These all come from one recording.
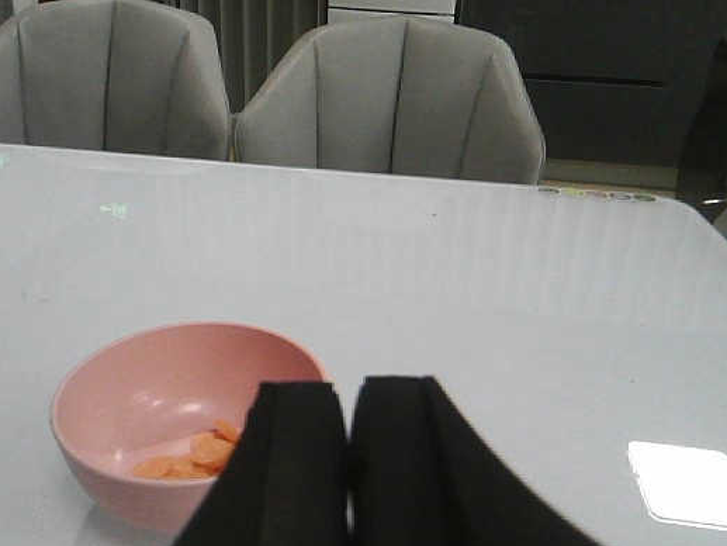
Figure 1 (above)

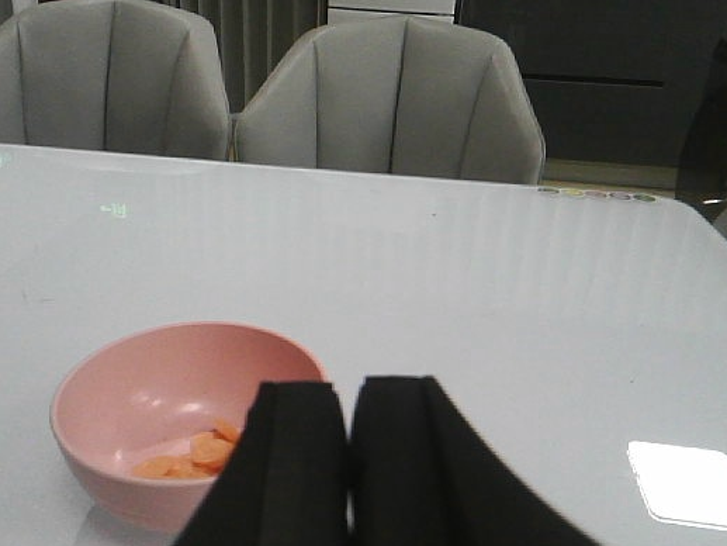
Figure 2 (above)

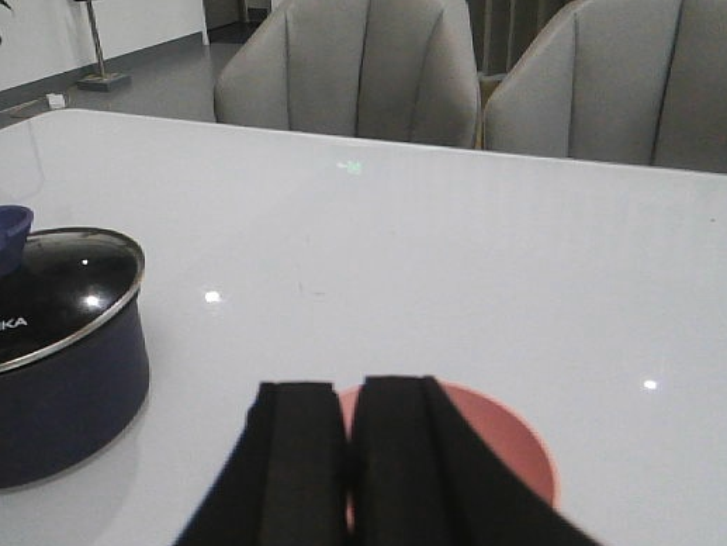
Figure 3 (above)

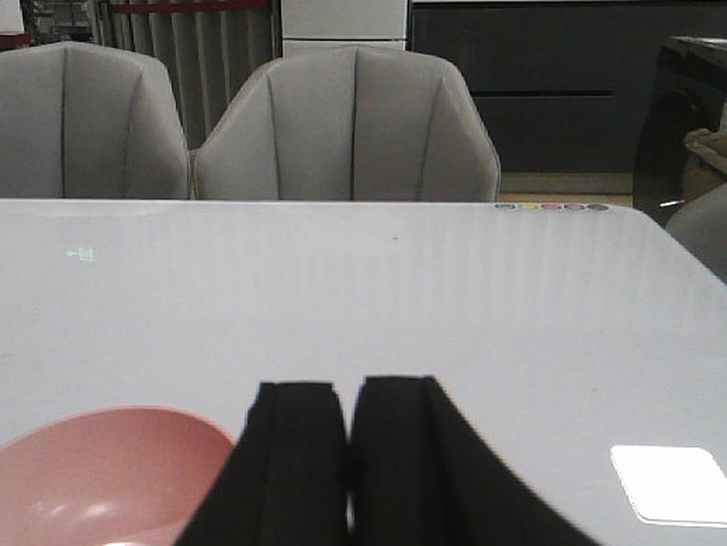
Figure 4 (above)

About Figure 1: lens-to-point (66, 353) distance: 47.3 cm.
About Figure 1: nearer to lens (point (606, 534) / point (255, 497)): Point (255, 497).
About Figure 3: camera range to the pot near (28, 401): 38.6 cm.
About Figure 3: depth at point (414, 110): 118.5 cm.
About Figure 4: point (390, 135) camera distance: 114.1 cm.
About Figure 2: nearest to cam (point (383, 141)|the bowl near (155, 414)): The bowl near (155, 414).
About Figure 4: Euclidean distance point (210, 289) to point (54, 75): 74.1 cm.
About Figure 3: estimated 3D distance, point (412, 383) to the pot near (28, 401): 33.9 cm.
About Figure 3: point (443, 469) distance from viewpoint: 9.0 cm.
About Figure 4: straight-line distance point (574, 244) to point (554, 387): 29.8 cm.
